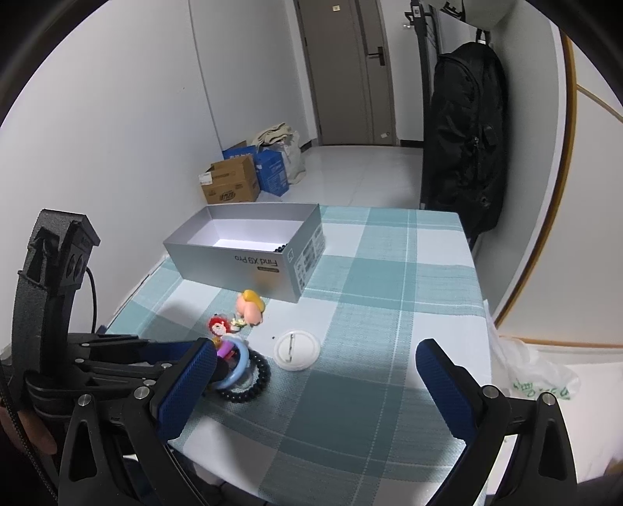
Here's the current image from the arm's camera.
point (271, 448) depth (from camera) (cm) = 13.2
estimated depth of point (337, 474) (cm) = 11.4
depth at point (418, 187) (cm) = 133.1
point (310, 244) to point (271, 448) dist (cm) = 19.7
